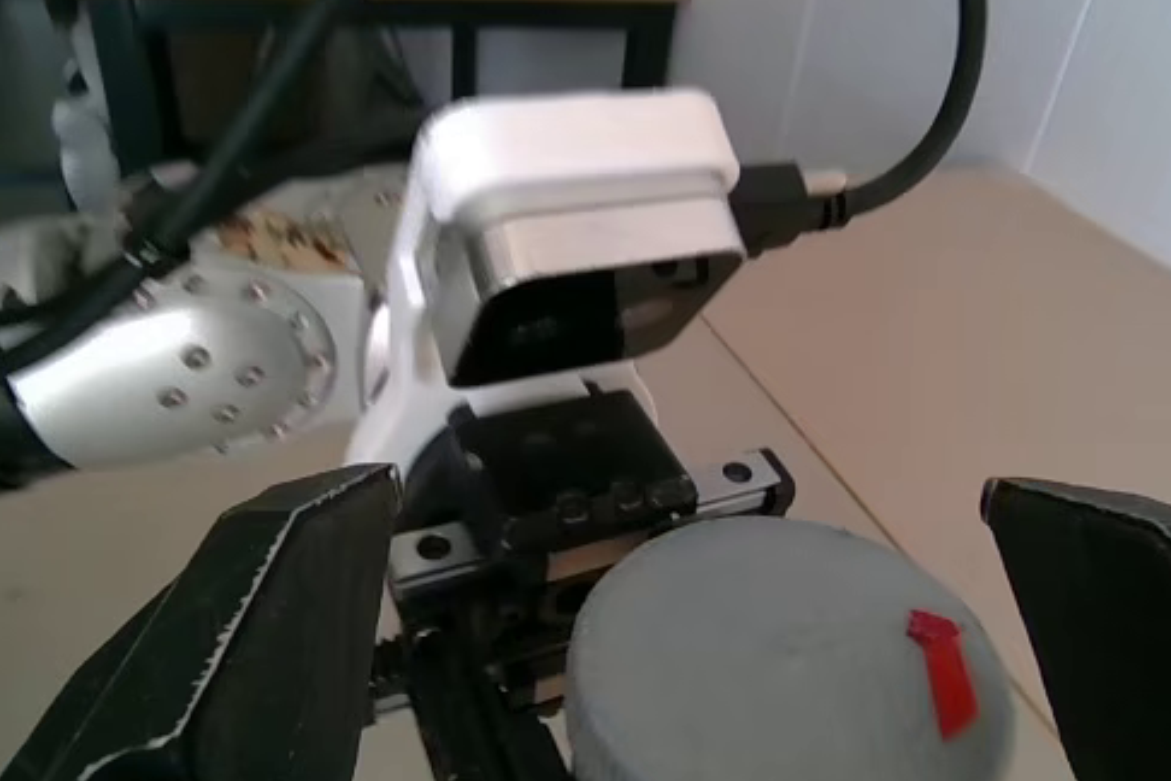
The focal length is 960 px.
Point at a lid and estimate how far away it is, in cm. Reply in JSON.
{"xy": [793, 733], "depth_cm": 9.4}
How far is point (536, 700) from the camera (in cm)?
15.3
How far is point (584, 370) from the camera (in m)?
0.177
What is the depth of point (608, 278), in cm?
13.1
